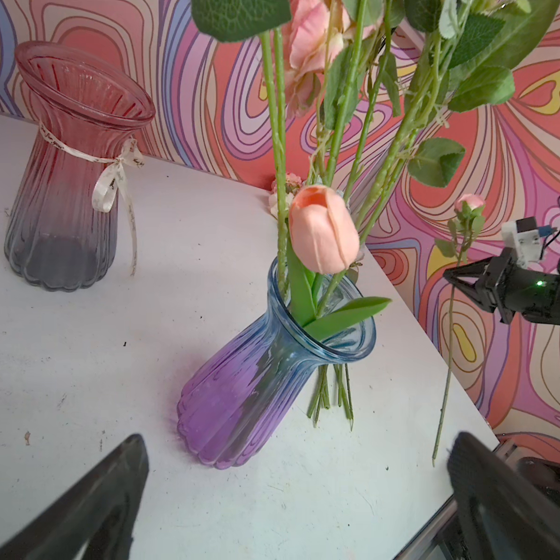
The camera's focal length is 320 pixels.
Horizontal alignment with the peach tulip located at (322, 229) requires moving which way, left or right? Right
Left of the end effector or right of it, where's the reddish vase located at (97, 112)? Left
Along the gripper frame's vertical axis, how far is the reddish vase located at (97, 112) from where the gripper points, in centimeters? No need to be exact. Up by 8 cm
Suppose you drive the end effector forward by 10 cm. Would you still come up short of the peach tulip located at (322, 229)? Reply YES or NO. NO
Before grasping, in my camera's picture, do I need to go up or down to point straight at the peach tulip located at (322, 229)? Up
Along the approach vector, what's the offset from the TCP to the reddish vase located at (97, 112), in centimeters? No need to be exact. 21 cm
